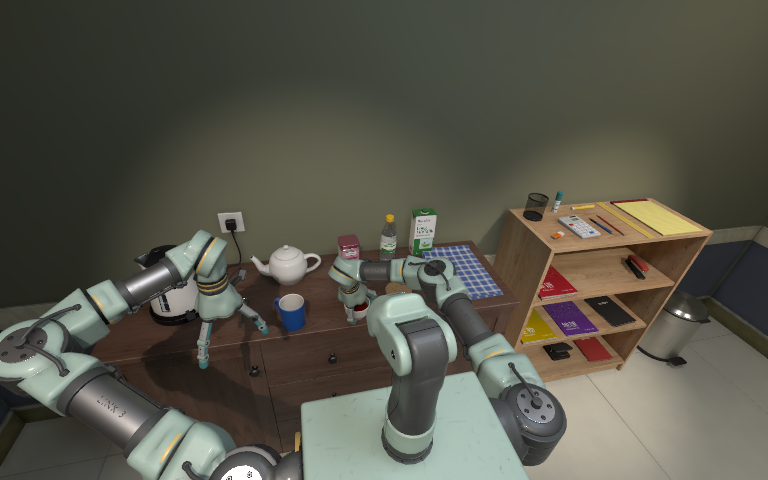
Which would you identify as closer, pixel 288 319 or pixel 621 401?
pixel 288 319

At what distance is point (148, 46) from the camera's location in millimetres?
998

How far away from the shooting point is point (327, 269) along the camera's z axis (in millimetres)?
1424

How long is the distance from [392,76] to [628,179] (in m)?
1.278

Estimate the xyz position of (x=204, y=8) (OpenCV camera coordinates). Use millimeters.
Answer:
(-495, -638, 981)

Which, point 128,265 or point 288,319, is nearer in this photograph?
point 288,319

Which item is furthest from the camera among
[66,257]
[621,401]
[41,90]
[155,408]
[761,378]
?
[761,378]

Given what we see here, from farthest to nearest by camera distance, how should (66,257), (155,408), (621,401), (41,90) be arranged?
(621,401) → (66,257) → (41,90) → (155,408)

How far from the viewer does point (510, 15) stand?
46.26 inches

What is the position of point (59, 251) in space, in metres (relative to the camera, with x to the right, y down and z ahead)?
(-1.147, 0.041, 1.257)

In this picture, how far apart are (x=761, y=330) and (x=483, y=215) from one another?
208.9 cm

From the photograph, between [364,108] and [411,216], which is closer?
[364,108]

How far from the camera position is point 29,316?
135.5 centimetres

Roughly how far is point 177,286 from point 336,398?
37.8 cm

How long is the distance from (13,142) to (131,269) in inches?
20.58

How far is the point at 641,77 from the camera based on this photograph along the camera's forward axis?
4.647 feet

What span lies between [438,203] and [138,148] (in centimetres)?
109.7

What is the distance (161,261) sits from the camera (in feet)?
2.123

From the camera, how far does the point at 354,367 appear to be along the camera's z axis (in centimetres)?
132.3

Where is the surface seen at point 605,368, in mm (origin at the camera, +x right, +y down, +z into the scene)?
(1269, 736, 2038)

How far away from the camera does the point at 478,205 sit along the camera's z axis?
5.182 feet

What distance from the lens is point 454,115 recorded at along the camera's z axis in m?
1.321

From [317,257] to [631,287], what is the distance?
1432mm
